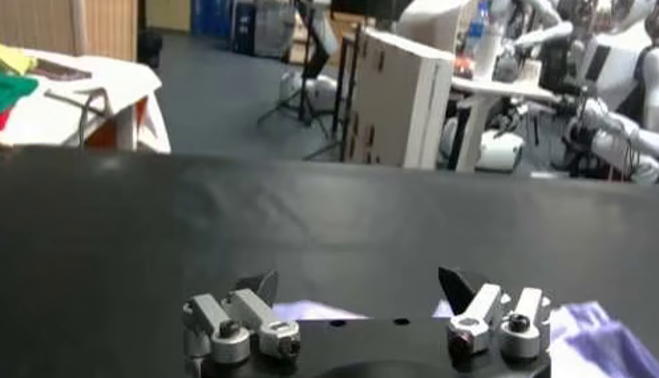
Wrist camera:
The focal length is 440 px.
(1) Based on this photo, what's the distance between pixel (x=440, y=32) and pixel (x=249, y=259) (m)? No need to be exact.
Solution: 2.3 m
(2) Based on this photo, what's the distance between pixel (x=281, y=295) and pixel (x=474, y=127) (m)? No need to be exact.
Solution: 1.4 m
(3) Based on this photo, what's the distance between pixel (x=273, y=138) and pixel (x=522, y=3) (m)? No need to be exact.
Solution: 1.9 m
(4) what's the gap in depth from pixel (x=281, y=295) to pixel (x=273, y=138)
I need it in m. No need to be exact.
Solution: 2.8 m
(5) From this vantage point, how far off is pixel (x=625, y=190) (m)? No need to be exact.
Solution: 0.7 m
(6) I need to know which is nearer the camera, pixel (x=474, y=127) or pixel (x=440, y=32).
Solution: Pixel (x=474, y=127)
